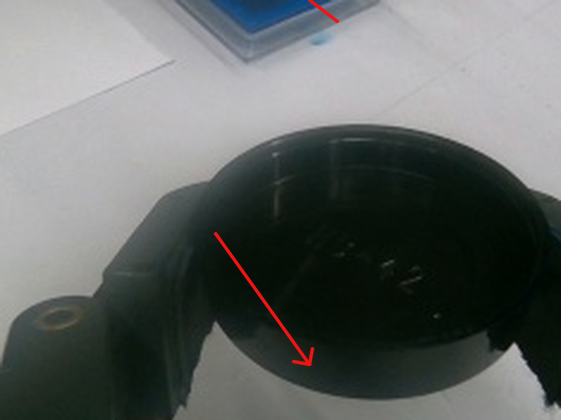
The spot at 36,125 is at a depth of 7.0 in.
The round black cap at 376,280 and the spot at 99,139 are 4.6 in apart.
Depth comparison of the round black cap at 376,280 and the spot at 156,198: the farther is the spot at 156,198.
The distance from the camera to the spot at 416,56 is 9.2 in.
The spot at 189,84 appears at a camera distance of 7.8 in.
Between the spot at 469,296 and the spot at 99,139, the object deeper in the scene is the spot at 99,139.
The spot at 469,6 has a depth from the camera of 10.4 in.
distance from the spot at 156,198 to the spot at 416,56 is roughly 5.4 in
